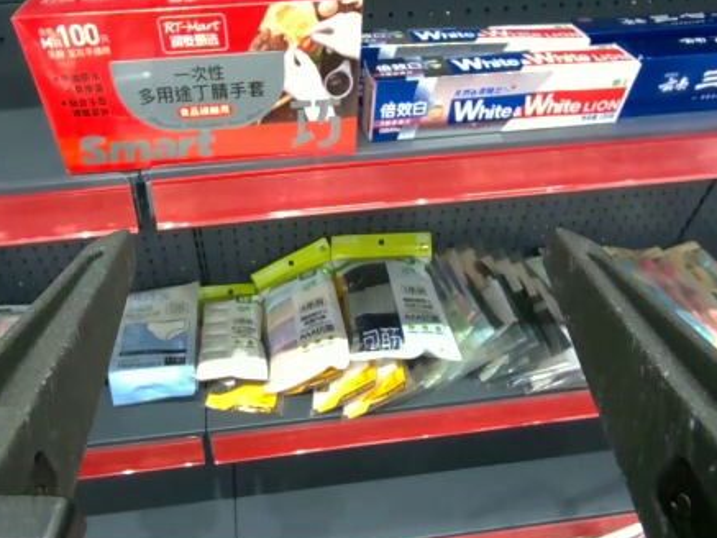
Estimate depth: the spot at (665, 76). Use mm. About 484 mm.
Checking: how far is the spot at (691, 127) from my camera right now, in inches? Looks like 19.6 in.
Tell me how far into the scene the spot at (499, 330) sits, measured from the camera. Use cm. 77.1 cm.
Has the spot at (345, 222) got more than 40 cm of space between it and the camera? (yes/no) yes
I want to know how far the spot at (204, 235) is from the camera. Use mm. That's 791 mm.
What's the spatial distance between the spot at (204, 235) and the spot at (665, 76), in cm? My estimate is 58.5 cm.
